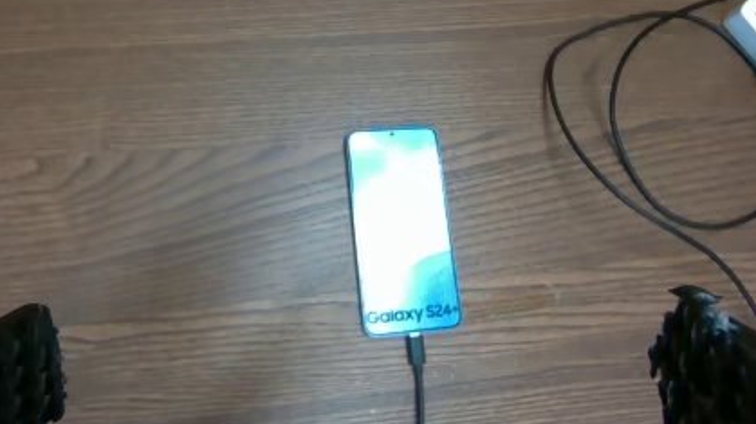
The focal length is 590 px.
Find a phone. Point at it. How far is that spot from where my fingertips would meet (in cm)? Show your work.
Where the fingertips would meet: at (336, 336), depth ≈ 9.5 cm
Phone: at (403, 244), depth ≈ 45.2 cm
Forward = object depth − fingertip depth = 45.2 − 9.5 = 35.7 cm
Right of the fingertips ≈ 4.8 cm
Down from the fingertips ≈ 5.5 cm
Total distance = √(forward² + right² + down²) = √(35.7² + 4.8² + 5.5²) = 36.4 cm
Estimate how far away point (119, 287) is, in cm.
42.1
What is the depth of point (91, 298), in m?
0.42
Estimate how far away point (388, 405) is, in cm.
42.6
